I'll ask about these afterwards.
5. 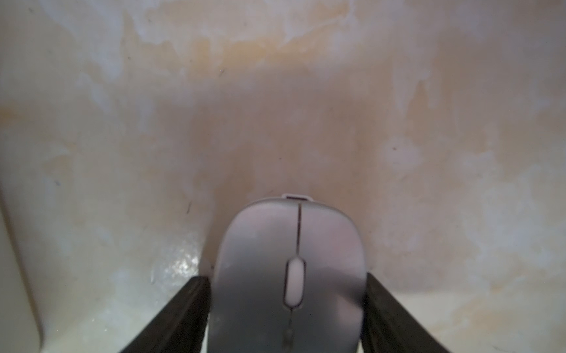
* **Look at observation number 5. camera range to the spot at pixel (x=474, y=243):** 10.6 centimetres
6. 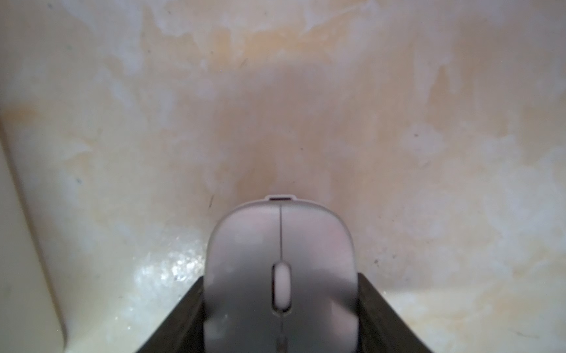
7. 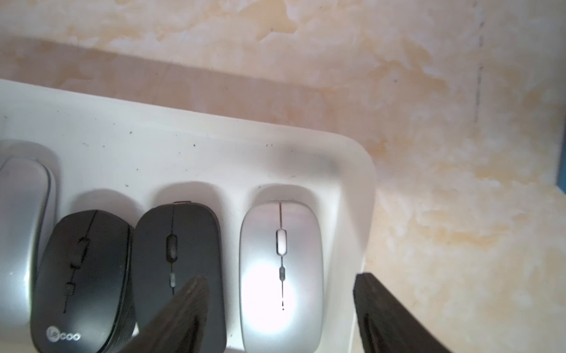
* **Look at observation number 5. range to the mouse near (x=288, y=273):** 7.9 centimetres
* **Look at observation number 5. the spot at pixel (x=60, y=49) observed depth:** 7.5 centimetres
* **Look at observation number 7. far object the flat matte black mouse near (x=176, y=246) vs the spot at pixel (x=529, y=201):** The spot at pixel (x=529, y=201)
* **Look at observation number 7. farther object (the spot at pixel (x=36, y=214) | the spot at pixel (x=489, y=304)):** The spot at pixel (x=489, y=304)
